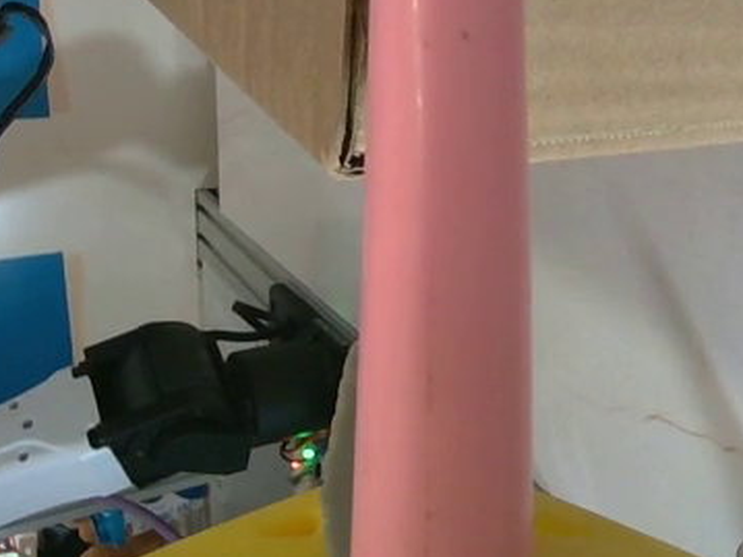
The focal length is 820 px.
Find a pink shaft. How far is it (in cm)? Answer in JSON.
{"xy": [441, 529], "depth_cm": 5.9}
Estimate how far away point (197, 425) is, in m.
0.451
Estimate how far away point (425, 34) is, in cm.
6.5
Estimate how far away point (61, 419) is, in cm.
43.3
